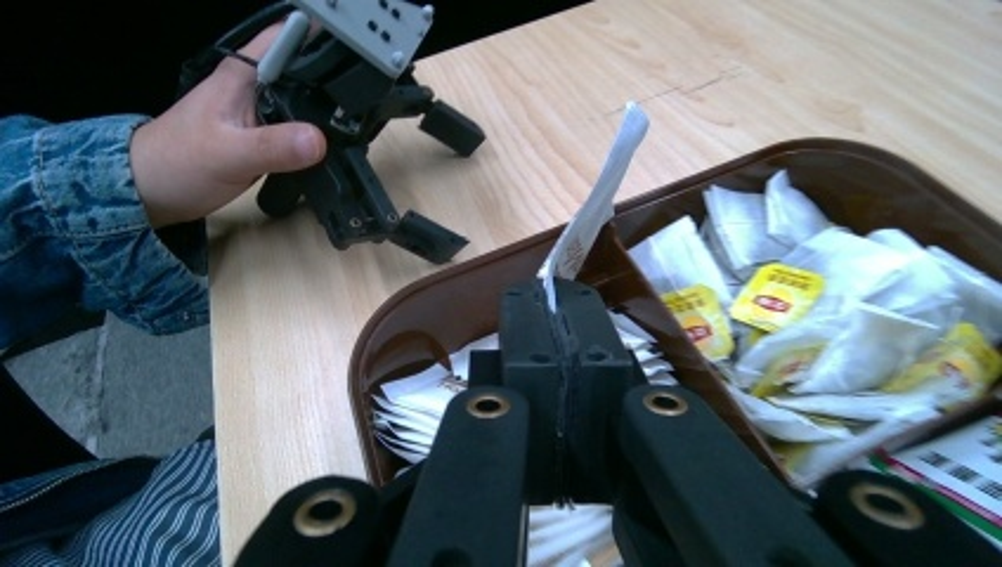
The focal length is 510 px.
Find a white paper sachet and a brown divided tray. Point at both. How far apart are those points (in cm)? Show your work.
White paper sachet: at (795, 218), depth ≈ 23.5 cm
Brown divided tray: at (875, 194), depth ≈ 23.3 cm
Difference in the image plane ≈ 3.7 cm
Depth difference = 23.5 − 23.3 = 0.2 cm
Distance = √(difference in the image plane² + depth difference²) = √(3.7² + 0.2²) = 3.7 cm
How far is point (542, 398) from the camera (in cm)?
8.2
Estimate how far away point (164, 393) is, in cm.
107.8
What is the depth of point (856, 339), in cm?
19.0
